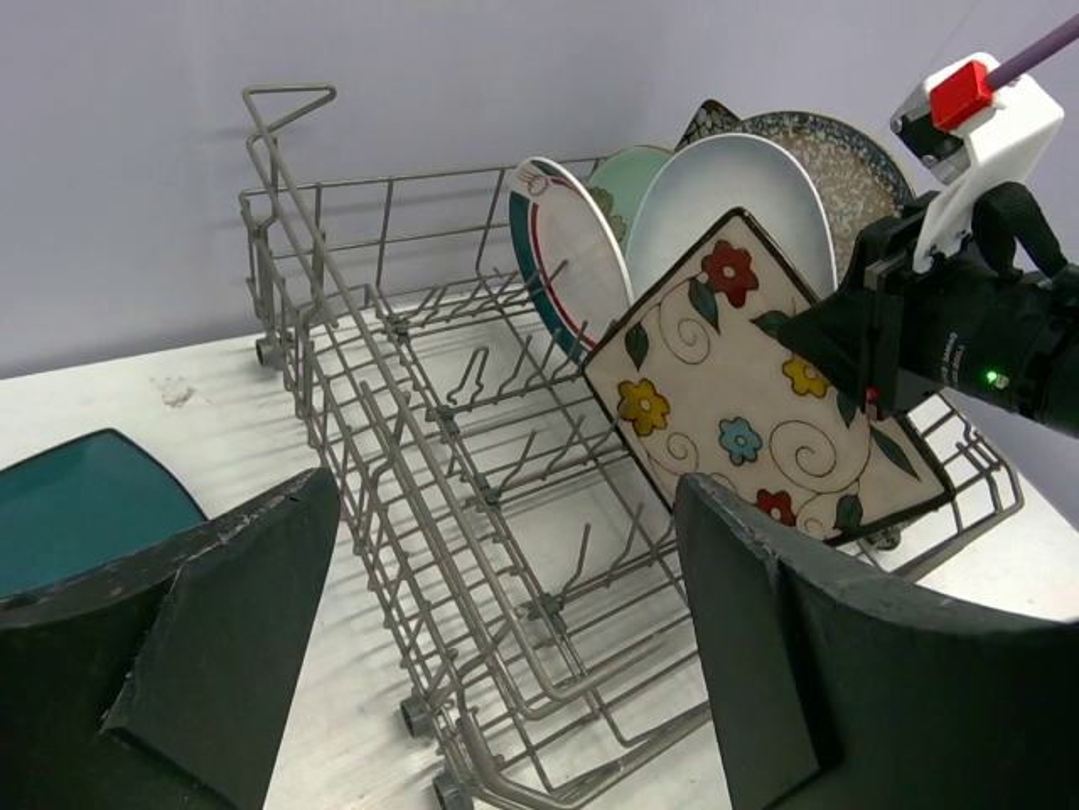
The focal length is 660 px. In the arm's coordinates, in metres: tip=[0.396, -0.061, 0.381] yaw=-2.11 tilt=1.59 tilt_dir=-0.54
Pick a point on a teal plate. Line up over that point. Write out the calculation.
Teal plate: at (88, 502)
Spot straight below the gripper: (377, 794)
Offset right in the image ≈ -0.233 m
Offset up in the image ≈ 0.169 m
Image right, in the arm's axes = (cos(yaw), sin(yaw)) = (cos(-2.11), sin(-2.11)) = (-0.513, -0.858)
Image up, in the arm's axes = (-sin(yaw), cos(yaw)) = (0.858, -0.513)
Move = offset right × image right + offset up × image up = -0.233 × (-0.513, -0.858) + 0.169 × (0.858, -0.513) = (0.265, 0.113) m
Goal = tip + move = (0.396, -0.061) + (0.265, 0.113) = (0.661, 0.052) m
Distance to move = √(0.265² + 0.113²) = 0.288 m
Lined up before the move (within 0.02 m)? 0.288 ≥ 0.02, so no
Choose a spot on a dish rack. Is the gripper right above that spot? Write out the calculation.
Dish rack: at (511, 532)
Spot straight below the gripper: (377, 794)
Offset right in the image ≈ 0.081 m
Offset up in the image ≈ 0.196 m
Image right, in the arm's axes = (cos(yaw), sin(yaw)) = (cos(-2.11), sin(-2.11)) = (-0.513, -0.858)
Image up, in the arm's axes = (-sin(yaw), cos(yaw)) = (0.858, -0.513)
Move = offset right × image right + offset up × image up = 0.081 × (-0.513, -0.858) + 0.196 × (0.858, -0.513) = (0.127, -0.170) m
Goal = tip + move = (0.396, -0.061) + (0.127, -0.170) = (0.523, -0.231) m
Distance to move = √(0.127² + (-0.170)²) = 0.212 m
Lined up (within 0.02 m)? 0.212 ≥ 0.02, so no
